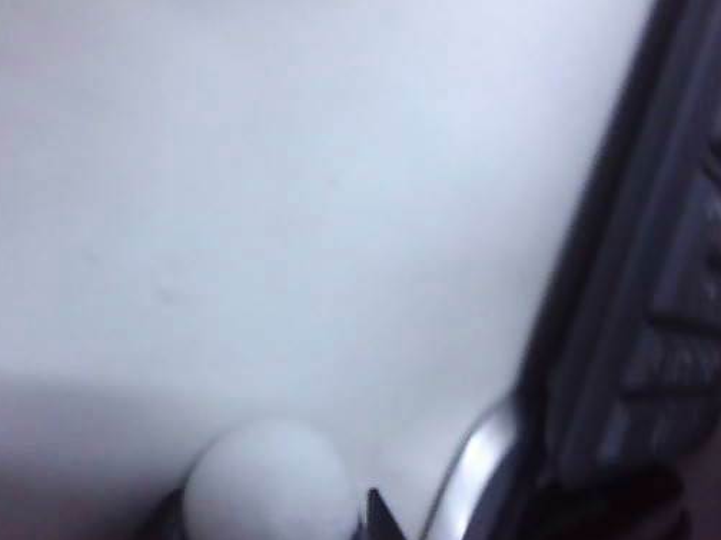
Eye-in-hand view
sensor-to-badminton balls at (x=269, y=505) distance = 0.09 m.
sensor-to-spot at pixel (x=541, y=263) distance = 0.17 m.
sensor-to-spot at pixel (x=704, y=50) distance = 0.15 m.
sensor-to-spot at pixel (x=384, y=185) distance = 0.11 m.
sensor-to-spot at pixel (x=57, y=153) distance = 0.07 m.
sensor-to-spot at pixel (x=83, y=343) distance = 0.08 m.
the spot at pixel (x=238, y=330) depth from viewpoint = 0.10 m.
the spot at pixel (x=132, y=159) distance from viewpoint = 0.08 m.
